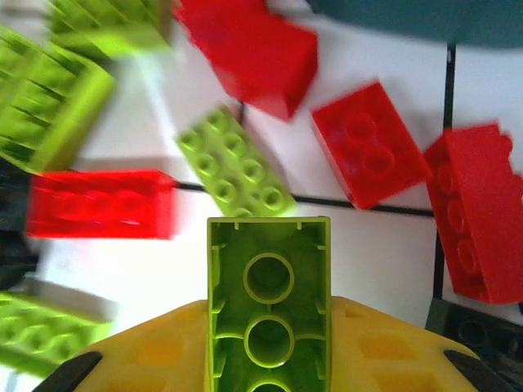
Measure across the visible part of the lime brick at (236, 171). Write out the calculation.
Physical size ≈ 3.0 cm
Edge pixels: (208, 191), (261, 154)
Size in pixels = √((261 − 208)² + (191 − 154)²) = 65 px
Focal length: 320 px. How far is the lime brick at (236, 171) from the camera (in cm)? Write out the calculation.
Distance from the camera = focal length × physical size / size in pixels = 320 × 3.0 / 65 = 14.8 cm
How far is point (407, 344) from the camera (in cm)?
7.0
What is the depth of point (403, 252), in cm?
14.4
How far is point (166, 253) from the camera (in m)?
0.16
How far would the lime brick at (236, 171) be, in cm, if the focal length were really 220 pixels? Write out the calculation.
Distance from the camera = focal length × physical size / size in pixels = 220 × 3.0 / 65 = 10.2 cm
